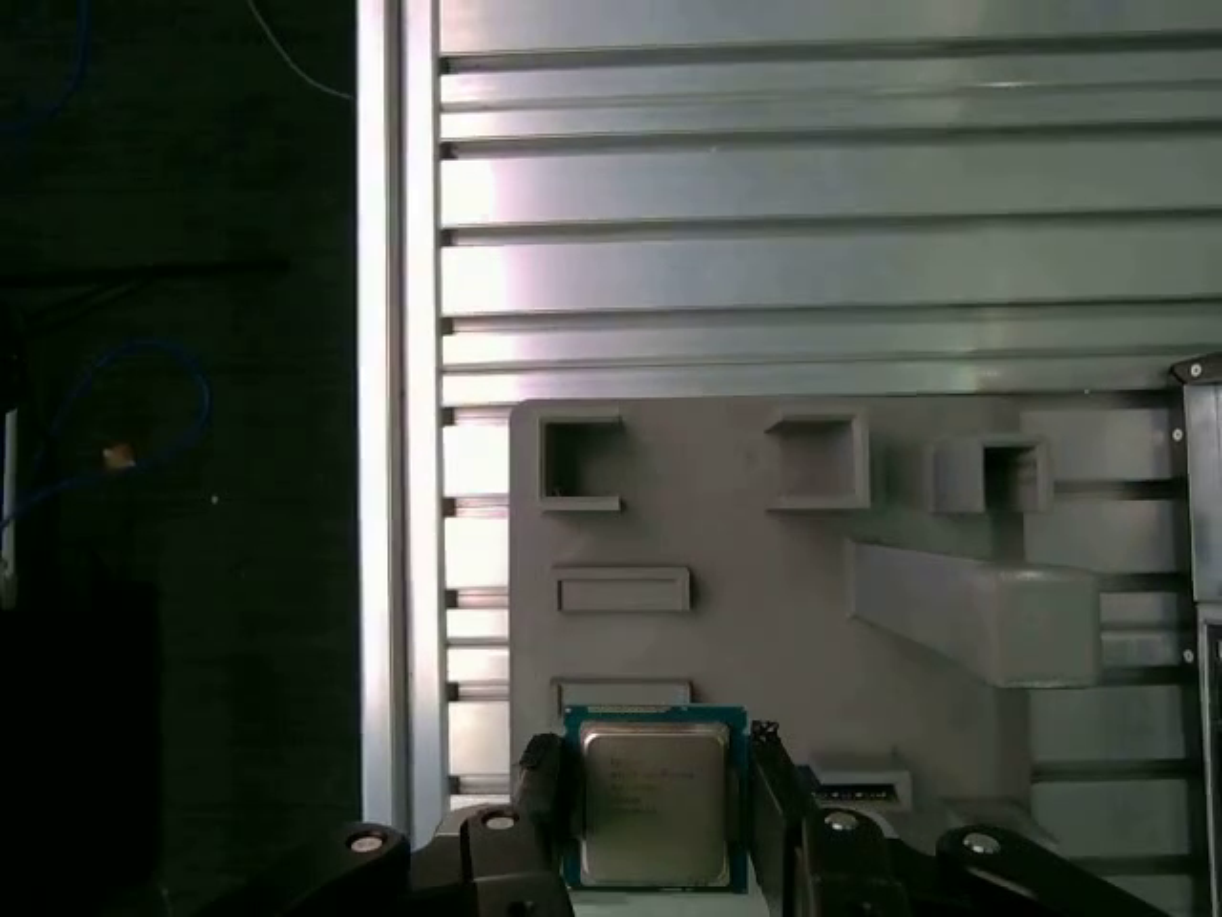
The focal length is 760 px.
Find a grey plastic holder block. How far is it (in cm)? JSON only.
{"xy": [995, 472], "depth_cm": 30.8}
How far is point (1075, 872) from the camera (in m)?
0.10
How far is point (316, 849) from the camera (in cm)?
10.0
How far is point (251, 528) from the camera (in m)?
1.19
